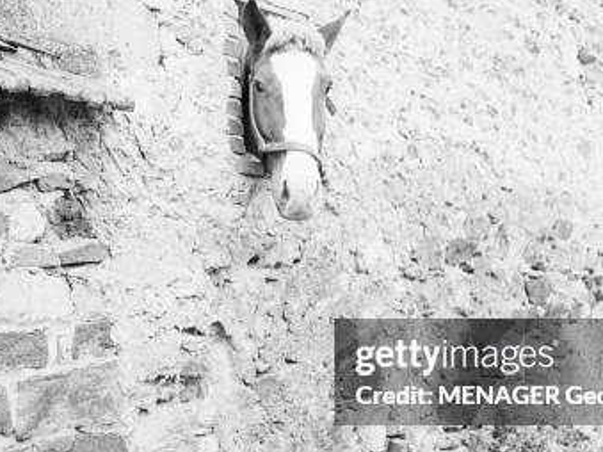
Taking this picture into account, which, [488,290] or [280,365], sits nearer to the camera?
[280,365]

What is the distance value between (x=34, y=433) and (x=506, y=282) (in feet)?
10.2

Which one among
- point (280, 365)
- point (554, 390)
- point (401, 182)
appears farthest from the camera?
point (554, 390)

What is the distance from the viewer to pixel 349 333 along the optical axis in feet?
12.1

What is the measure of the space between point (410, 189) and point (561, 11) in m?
2.31

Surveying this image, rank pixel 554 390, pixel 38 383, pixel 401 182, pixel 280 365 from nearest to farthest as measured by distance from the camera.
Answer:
pixel 38 383, pixel 280 365, pixel 401 182, pixel 554 390

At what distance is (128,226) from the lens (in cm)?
278

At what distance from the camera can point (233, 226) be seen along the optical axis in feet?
10.3

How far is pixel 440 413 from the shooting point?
4206mm

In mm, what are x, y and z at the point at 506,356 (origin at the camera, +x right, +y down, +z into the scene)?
(1154, 743, 4770)

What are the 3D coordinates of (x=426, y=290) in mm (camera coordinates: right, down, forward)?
(622, 328, 4211)

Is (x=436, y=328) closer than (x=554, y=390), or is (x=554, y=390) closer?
(x=436, y=328)

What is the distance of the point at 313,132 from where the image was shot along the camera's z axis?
3120mm

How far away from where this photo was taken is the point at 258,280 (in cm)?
324

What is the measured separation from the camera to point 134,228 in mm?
2791

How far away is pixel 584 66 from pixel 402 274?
8.89 ft

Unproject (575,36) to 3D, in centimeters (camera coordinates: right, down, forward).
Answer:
(186, -129, 585)

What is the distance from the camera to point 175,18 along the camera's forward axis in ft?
9.91

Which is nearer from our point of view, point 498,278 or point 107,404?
point 107,404

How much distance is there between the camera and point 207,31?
10.3 ft

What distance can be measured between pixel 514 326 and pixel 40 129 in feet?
10.5

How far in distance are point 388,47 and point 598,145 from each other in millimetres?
2488

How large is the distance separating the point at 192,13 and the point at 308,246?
1062 mm
